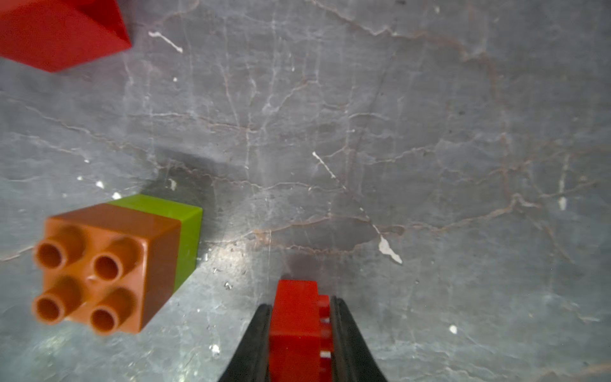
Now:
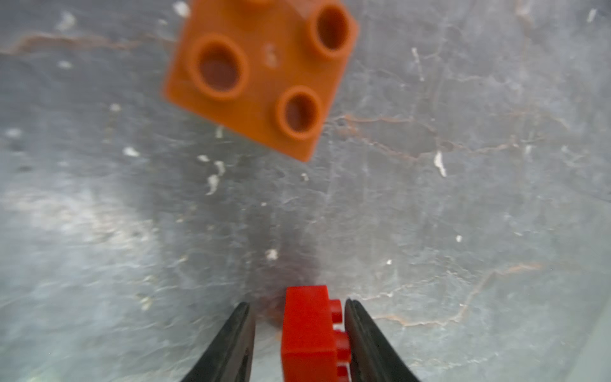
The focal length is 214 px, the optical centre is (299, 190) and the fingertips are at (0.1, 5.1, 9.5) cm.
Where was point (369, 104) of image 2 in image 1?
[276, 215]
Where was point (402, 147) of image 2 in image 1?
[327, 243]
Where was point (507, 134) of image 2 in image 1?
[503, 194]
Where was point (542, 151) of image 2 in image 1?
[602, 199]
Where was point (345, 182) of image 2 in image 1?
[268, 285]
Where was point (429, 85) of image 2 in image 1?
[344, 178]
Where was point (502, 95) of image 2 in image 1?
[472, 154]
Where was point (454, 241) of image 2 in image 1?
[446, 333]
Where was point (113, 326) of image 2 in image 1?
out of view
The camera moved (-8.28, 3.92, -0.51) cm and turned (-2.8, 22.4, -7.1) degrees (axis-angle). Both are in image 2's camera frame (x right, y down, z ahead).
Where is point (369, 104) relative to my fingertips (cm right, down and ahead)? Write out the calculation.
In image 1: (276, 215)
Lens distortion: small
Corrected for the turn = (276, 215) rotated by (2.8, -22.4, 7.1) degrees = (180, 198)
Disparity in x = 180 − 369 = -189 px
Pixels from centre = 180 − 299 = -119 px
Depth = (focal length × move right − pixels from centre × move ahead) ÷ disparity = (214 × (-8.28) − (-119) × (-0.51)) ÷ (-189) = (-1771.92 − 60.69) ÷ (-189) = -1832.61 ÷ (-189) = 9.7 cm
Right of the camera ≈ 3.2 cm
Down from the camera ≈ -3.6 cm
Offset = (right, down, depth) − fingertips = (3.2, -3.6, 9.7) − (0.1, 5.1, 9.5) = (3.1, -8.7, 0.2) cm
Between the fingers? no
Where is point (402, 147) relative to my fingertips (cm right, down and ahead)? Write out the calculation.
In image 1: (327, 243)
Lens distortion: small
Corrected for the turn = (327, 243) rotated by (2.8, -22.4, 7.1) degrees = (236, 231)
Disparity in x = 236 − 402 = -166 px
Pixels from centre = 236 − 299 = -63 px
Depth = (focal length × move right − pixels from centre × move ahead) ÷ disparity = (214 × (-8.28) − (-63) × (-0.51)) ÷ (-166) = (-1771.92 − 32.13) ÷ (-166) = -1804.05 ÷ (-166) = 10.9 cm
Right of the camera ≈ 5.2 cm
Down from the camera ≈ -2.0 cm
Offset = (right, down, depth) − fingertips = (5.2, -2.0, 10.9) − (0.1, 5.1, 9.5) = (5.1, -7.1, 1.4) cm
Between the fingers? no
